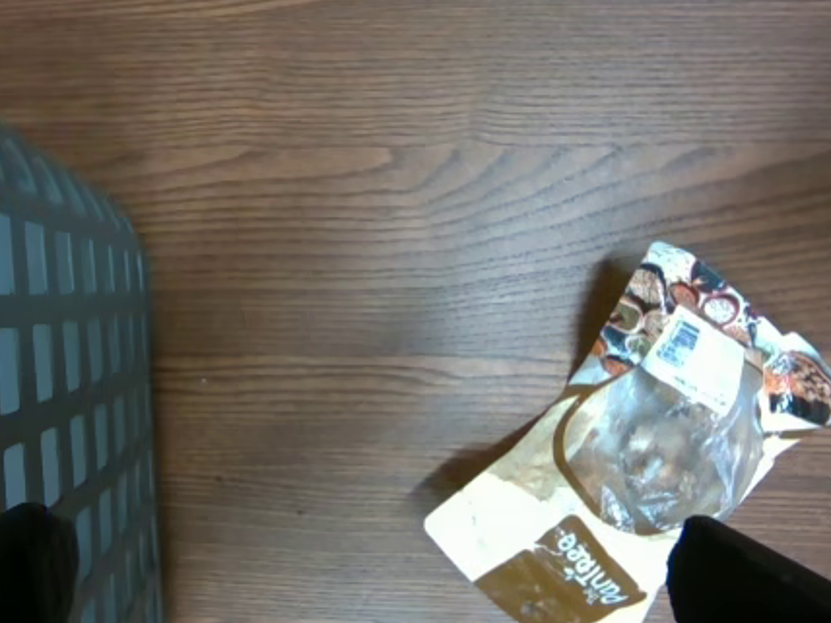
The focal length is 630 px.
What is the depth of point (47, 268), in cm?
21.9
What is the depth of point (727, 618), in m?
0.082
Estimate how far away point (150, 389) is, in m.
0.379
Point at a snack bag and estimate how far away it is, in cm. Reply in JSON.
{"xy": [698, 393], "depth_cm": 32.4}
